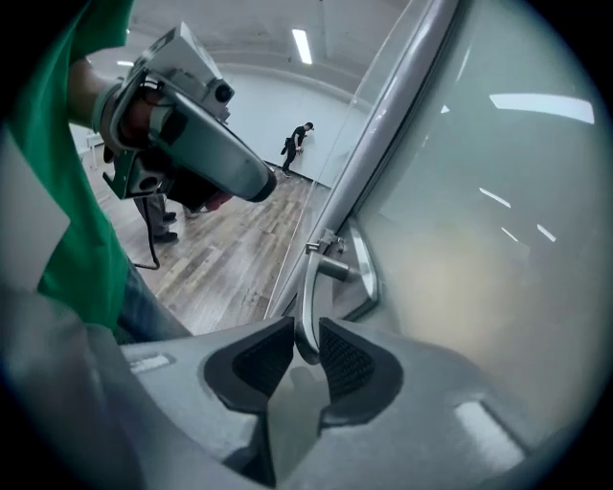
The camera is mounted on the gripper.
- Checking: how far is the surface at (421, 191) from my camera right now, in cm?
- I'd say 11.7 cm.
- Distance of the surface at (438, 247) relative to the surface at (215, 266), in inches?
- Around 57.0 in.
